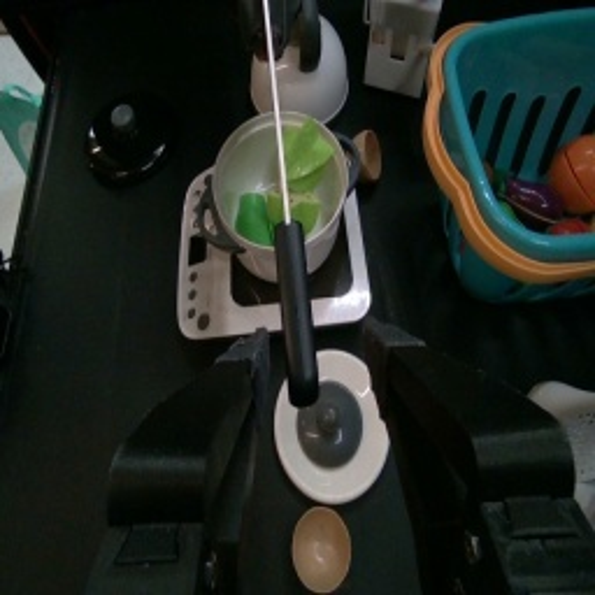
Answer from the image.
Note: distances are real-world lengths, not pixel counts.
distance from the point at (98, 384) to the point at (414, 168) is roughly 25.5 centimetres
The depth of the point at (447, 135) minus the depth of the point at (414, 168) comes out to -8.5 centimetres.
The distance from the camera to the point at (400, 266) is 25.8 centimetres.
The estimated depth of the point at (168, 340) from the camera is 23.8 centimetres.
